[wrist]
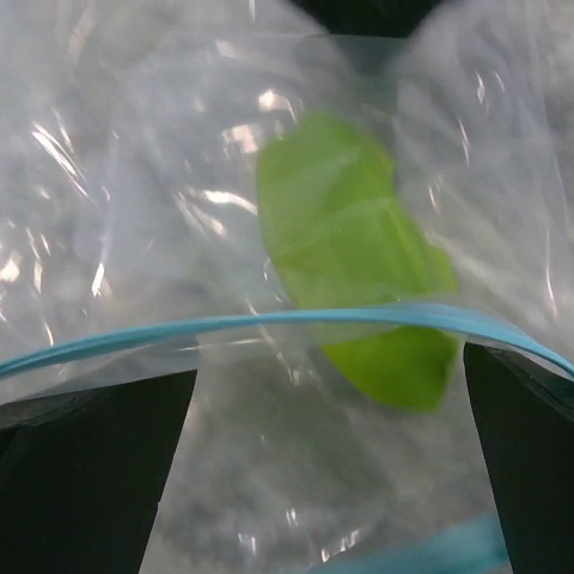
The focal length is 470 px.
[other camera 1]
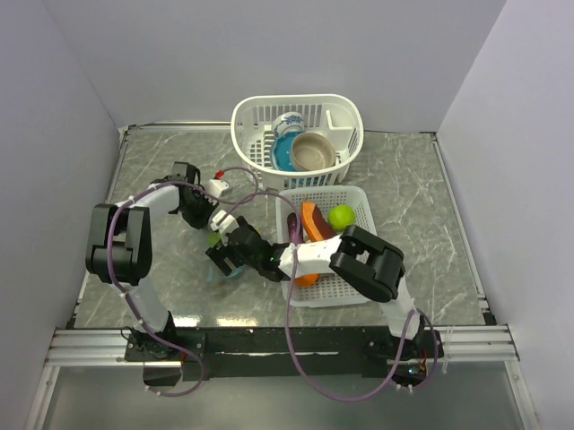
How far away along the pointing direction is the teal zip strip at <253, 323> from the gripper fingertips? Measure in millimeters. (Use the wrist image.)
19 millimetres forward.
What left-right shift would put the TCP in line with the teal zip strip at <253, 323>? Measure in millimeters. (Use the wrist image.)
29 millimetres to the left.
